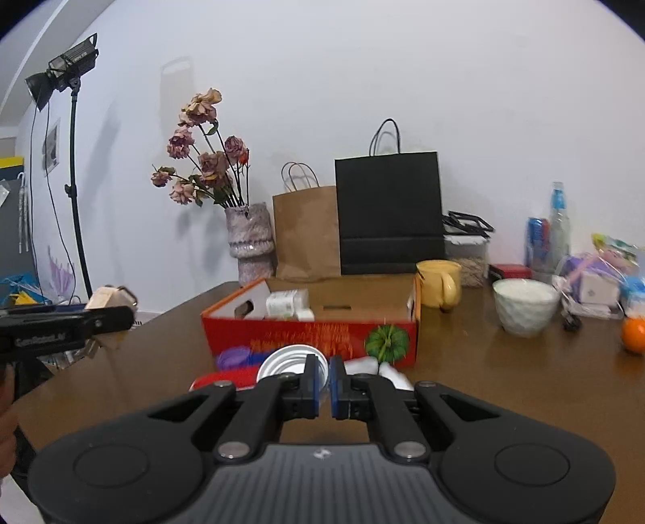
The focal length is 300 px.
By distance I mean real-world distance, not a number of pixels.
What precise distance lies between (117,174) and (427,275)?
137.5cm

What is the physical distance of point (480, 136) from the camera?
63.5 centimetres

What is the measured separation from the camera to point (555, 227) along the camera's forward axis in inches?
23.43

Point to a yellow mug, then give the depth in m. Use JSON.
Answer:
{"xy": [437, 282], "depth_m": 0.555}

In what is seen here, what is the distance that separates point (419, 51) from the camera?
0.600 metres

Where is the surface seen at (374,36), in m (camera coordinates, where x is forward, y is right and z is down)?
(0.620, 0.145, -0.730)

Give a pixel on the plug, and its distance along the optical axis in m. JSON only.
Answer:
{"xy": [107, 300], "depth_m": 0.185}

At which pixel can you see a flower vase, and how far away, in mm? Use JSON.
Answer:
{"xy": [250, 246], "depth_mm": 819}

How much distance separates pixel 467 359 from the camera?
378mm

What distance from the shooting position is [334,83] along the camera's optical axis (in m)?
0.708

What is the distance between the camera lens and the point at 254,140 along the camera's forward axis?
2.743ft

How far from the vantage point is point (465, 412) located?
0.243 feet

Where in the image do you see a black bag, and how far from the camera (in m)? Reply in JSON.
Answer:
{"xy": [389, 214], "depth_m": 0.678}

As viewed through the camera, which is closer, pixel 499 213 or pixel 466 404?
pixel 466 404

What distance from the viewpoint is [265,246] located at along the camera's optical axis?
2.751ft

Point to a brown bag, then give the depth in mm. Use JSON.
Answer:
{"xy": [306, 234], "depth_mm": 806}

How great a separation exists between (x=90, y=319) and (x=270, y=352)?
0.283 meters

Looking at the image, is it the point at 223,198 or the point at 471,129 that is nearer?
the point at 471,129

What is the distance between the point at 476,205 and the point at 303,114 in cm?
55.0

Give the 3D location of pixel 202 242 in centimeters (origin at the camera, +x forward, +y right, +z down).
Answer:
(101.8, -44.2, -17.7)

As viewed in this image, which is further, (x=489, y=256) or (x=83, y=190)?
(x=83, y=190)

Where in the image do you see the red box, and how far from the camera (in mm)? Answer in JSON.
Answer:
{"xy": [315, 335], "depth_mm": 399}

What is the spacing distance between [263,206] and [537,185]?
77.8 cm
